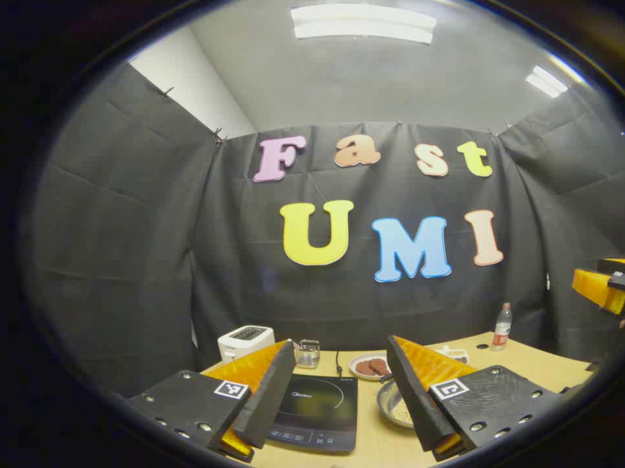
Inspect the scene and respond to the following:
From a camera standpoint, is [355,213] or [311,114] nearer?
[355,213]

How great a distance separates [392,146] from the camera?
1.039 meters

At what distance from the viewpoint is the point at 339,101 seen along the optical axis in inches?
78.83

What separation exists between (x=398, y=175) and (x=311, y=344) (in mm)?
1006

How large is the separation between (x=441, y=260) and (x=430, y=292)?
182 millimetres

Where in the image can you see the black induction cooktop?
(319,409)

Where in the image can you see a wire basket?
(308, 354)

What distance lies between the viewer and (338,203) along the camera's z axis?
3.241ft

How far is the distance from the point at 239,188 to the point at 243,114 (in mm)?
1826

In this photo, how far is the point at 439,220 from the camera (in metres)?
0.885

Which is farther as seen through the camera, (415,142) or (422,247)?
(415,142)

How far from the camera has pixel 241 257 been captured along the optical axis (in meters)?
1.006

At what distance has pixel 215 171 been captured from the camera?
1172 mm

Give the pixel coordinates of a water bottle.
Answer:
(502,327)

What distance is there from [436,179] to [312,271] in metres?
0.847

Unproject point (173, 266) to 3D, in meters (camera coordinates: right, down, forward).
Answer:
(-0.697, 0.175, 0.851)

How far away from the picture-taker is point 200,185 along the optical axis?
1.126 meters

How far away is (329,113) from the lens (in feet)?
7.221

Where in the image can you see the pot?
[392, 402]

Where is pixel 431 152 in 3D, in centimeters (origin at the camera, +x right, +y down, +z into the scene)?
(67.3, -55.4, 98.0)

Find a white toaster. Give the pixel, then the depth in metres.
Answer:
(245, 340), 0.588 metres

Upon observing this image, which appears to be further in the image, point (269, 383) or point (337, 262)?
point (337, 262)
